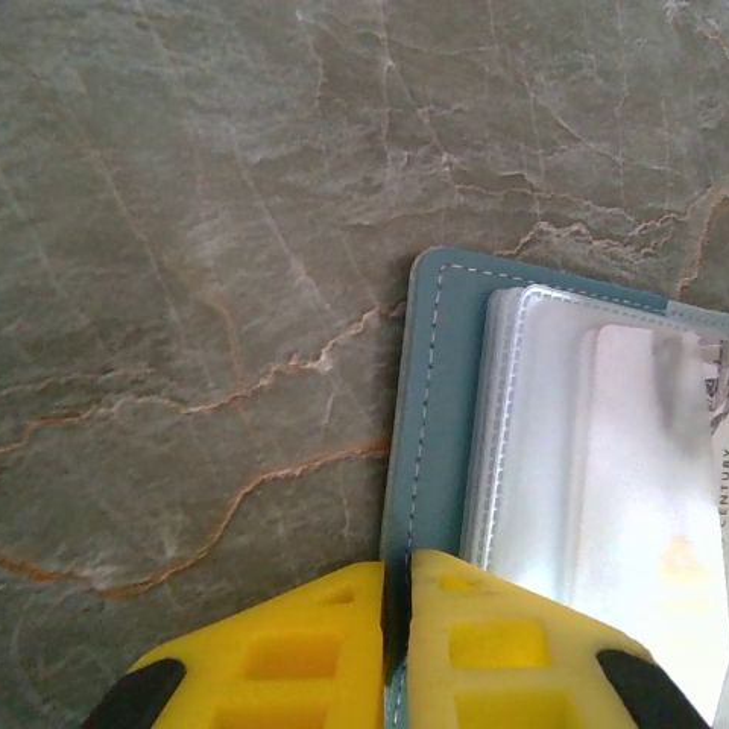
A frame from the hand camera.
Tell me the distance between the camera and the open teal wallet @ (429, 395).
1. 0.092 meters 2. 0.142 meters 3. 0.059 meters
Answer: 1. 0.092 meters
wrist camera vertical offset from the gripper axis to the open teal wallet @ (429, 395)
1. up: 0.028 meters 2. down: 0.028 meters
Answer: 1. up: 0.028 meters
Where does the open teal wallet @ (429, 395) sit laterally compared with the fingertips in m?
Answer: right: 0.003 meters
